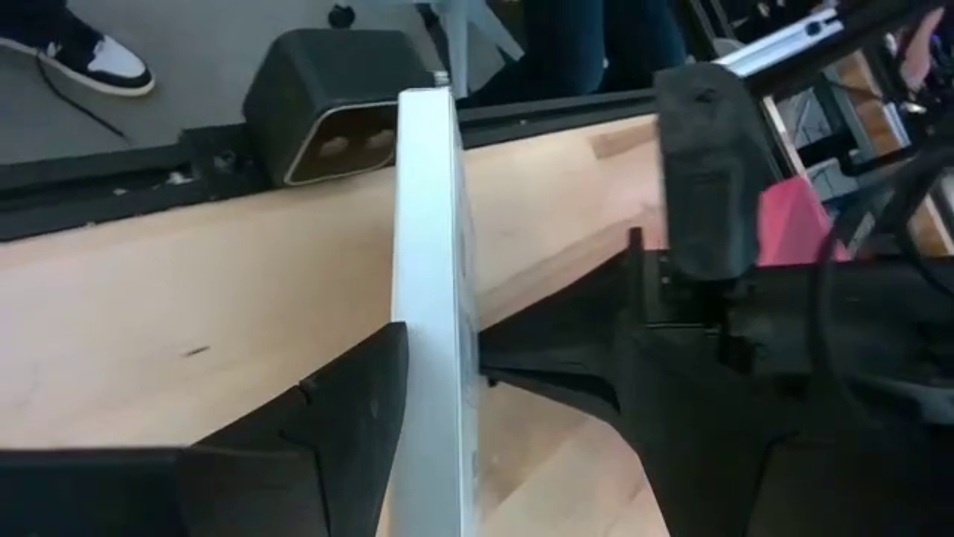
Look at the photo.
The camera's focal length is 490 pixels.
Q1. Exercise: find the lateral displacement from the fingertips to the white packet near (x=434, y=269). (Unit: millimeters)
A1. 20 mm left

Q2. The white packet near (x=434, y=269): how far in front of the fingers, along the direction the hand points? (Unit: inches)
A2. approx. 0.4 in

